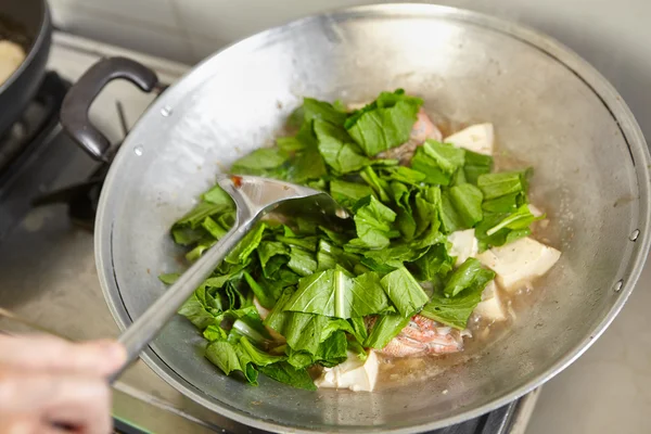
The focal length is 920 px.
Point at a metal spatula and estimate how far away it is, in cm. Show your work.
Position in the image: (247, 215)
Edges: (111, 378), (306, 187)
Size in the image = √((306 − 111)² + (378 − 187)²) = 273 px
Actual size ≈ 17.8 cm
Depth = focal length × actual size ÷ size in the image = 920 × 17.8 ÷ 273 = 60.0 cm
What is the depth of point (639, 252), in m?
0.534
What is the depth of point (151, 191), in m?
0.646
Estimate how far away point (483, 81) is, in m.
0.666
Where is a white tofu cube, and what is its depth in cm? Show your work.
Position in the image: (520, 262)
Edges: (483, 264), (560, 255)
Size in the image = √((560 − 483)² + (264 − 255)²) = 78 px
Actual size ≈ 5.1 cm
Depth = focal length × actual size ÷ size in the image = 920 × 5.1 ÷ 78 = 60.2 cm
